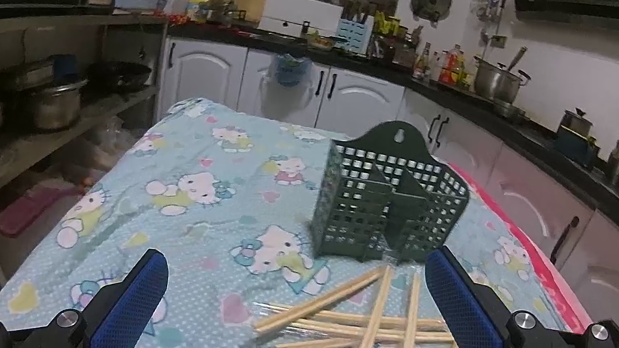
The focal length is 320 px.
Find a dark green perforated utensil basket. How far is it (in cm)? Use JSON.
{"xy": [387, 195], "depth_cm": 33.8}
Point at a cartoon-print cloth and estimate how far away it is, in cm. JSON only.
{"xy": [216, 188], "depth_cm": 44.9}
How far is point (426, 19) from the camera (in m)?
1.869
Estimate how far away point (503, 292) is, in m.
0.347
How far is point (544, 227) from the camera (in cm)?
56.8
